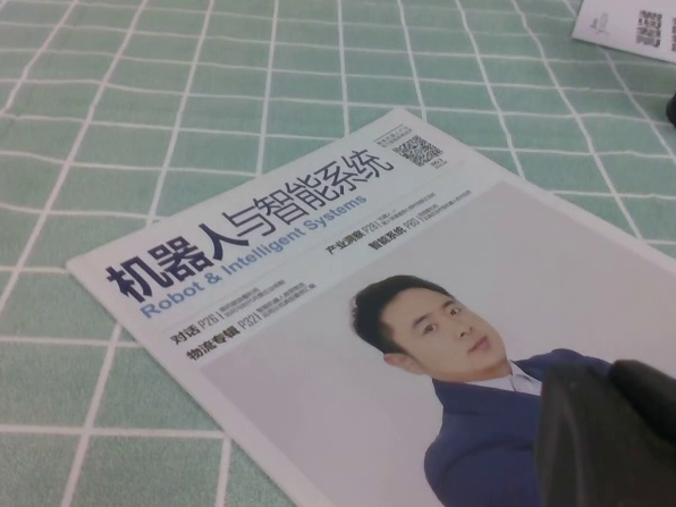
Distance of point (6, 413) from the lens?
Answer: approx. 9.7 in
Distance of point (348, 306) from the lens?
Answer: approx. 11.7 in
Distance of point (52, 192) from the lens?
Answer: approx. 13.5 in
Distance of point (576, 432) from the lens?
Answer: approx. 3.6 in
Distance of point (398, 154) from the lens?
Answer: approx. 15.6 in
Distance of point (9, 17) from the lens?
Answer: approx. 19.2 in
